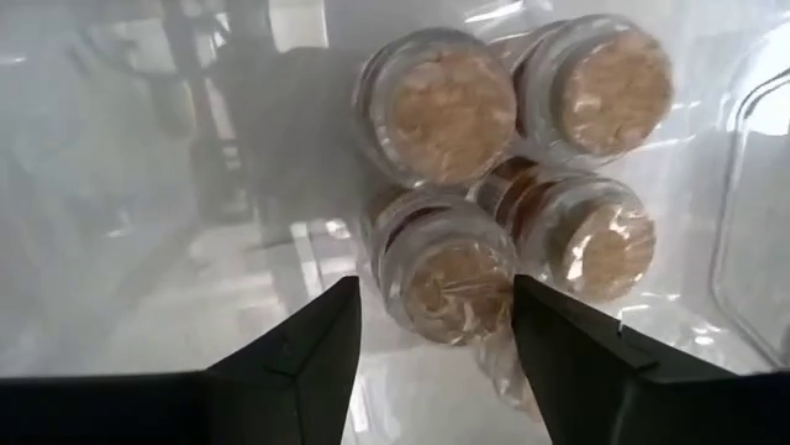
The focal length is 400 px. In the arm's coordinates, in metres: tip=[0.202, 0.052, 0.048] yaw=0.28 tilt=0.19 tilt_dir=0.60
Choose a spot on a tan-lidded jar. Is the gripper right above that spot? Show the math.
Tan-lidded jar: pixel (435, 97)
Where the gripper would land: (440, 291)
Error right in the picture ≈ -0.004 m
Error up in the picture ≈ 0.051 m
Picture right, in the arm's axes = (cos(yaw), sin(yaw)) = (cos(0.28), sin(0.28)) = (0.961, 0.276)
Picture up, in the arm's axes = (-sin(yaw), cos(yaw)) = (-0.276, 0.961)
Move = error right · picture right + error up · picture up = -0.004 · (0.961, 0.276) + 0.051 · (-0.276, 0.961) = (-0.018, 0.048) m
Target = tip + move = (0.202, 0.052) + (-0.018, 0.048) = (0.184, 0.100) m
Length of the move = √((-0.018)² + 0.048²) = 0.051 m
Lined up (within 0.02 m)? 0.051 ≥ 0.02, so no
